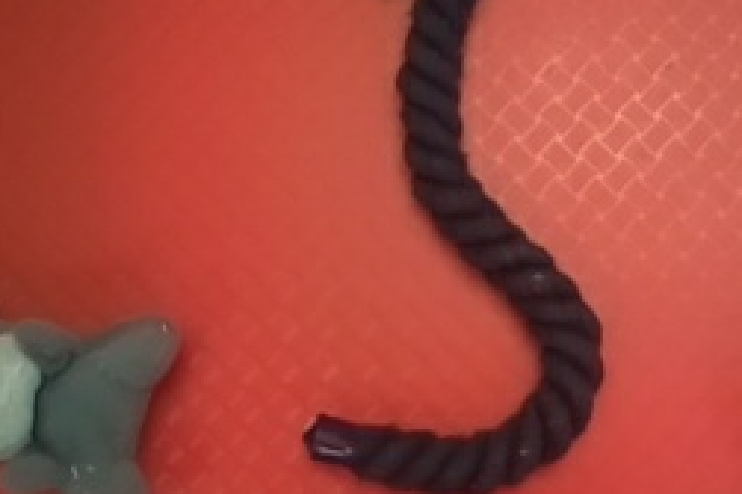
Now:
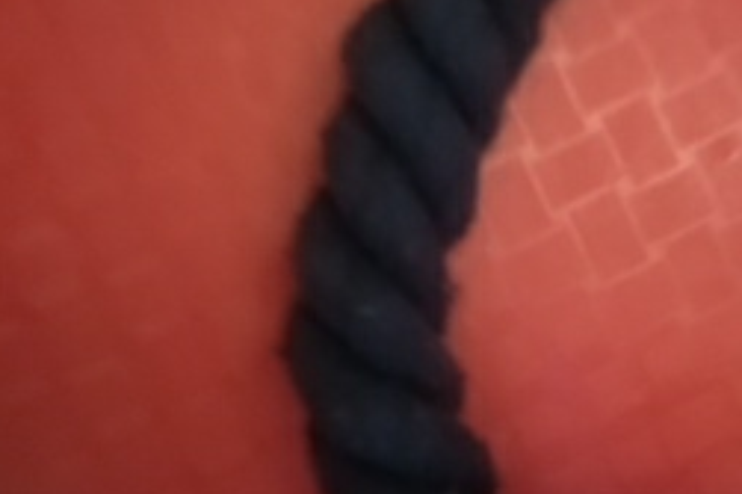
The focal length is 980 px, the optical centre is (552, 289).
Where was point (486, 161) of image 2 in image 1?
[461, 108]
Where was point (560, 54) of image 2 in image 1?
[475, 60]
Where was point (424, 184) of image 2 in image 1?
[440, 122]
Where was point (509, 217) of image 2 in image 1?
[478, 126]
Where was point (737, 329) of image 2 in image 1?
[581, 135]
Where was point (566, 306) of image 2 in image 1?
[511, 150]
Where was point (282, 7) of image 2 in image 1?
[368, 82]
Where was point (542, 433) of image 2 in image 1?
[519, 200]
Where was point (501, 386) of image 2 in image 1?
[497, 188]
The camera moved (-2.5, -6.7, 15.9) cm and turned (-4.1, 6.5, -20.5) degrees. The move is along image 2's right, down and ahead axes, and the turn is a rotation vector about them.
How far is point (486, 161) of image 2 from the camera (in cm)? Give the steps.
Match in image 1: (461, 108)
Lens distortion: small
Without the rotation = (461, 108) rotated by (4.1, -6.5, 20.5) degrees = (432, -8)
Shift in y = -8 − 161 = -169 px
Pixels from centre = -8 − 289 = -297 px
Depth = (focal length × move down − pixels from centre × move ahead) / shift = (980 × (-6.7) − (-297) × 15.9) / (-169) = (-6566 − (-4722.3)) / (-169) = -1843.7 / (-169) = 10.9 cm
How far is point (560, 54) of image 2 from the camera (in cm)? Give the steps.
Match in image 1: (475, 60)
Lens distortion: small
Without the rotation = (475, 60) rotated by (4.1, -6.5, 20.5) degrees = (462, -50)
Shift in y = -50 − 54 = -104 px
Pixels from centre = -50 − 289 = -339 px
Depth = (focal length × move down − pixels from centre × move ahead) / shift = (980 × (-6.7) − (-339) × 15.9) / (-104) = (-6566 − (-5390.1)) / (-104) = -1175.9 / (-104) = 11.3 cm
